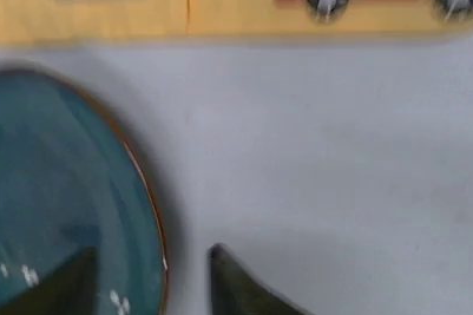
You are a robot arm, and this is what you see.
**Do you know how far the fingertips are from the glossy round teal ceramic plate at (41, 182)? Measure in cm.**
The glossy round teal ceramic plate at (41, 182) is 19 cm away.

